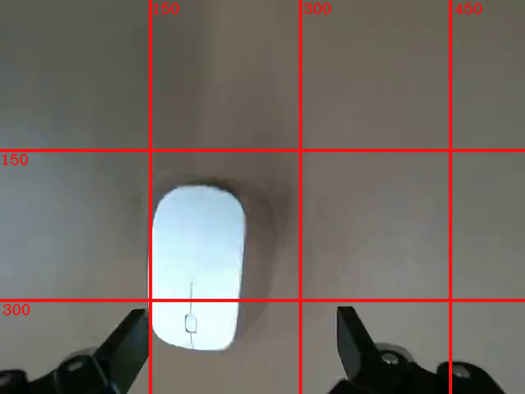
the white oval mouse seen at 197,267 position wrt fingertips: 0.029 m to the left, 0.013 m up and 0.026 m forward
